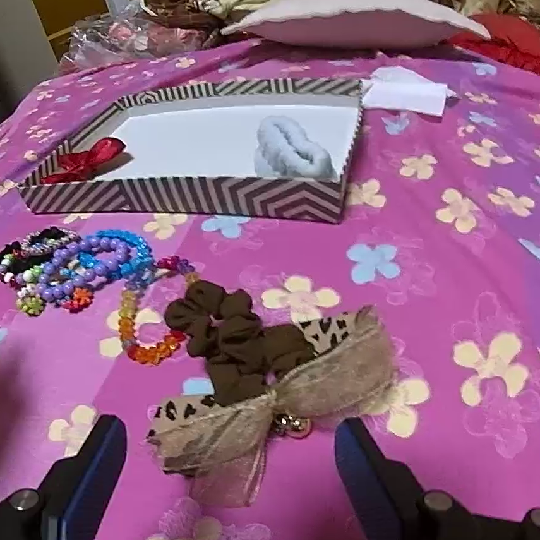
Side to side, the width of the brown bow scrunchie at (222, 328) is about 4 centimetres.
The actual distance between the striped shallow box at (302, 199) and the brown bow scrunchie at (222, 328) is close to 13 centimetres.
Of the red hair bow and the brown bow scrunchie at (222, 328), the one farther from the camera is the red hair bow.
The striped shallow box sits 26 centimetres from the camera.
